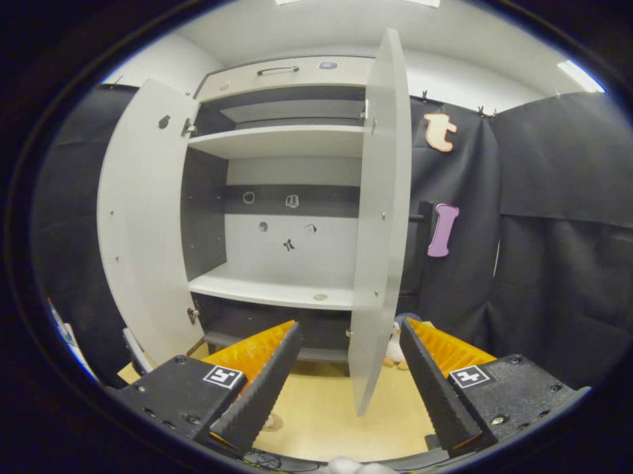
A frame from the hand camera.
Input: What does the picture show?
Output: A fisheye view over two orange and black gripper fingers shows a white and grey cabinet with black curtains on either side.
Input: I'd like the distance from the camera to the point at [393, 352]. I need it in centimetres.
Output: 64.7 centimeters
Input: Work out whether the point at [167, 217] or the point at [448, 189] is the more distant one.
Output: the point at [448, 189]
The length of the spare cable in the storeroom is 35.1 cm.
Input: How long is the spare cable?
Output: The spare cable is 35.1 cm long.
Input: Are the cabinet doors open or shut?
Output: Open
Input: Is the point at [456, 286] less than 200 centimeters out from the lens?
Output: yes
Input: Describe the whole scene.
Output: A white and grey cabinet with shelves stands in front of the camera, with black fabric hanging on both sides. A light-coloured letter t and a purple letter-like shape are on the dark fabric to the right. Two black gripper fingers with orange parts reach in from the bottom, above a pale yellow floor or surface.
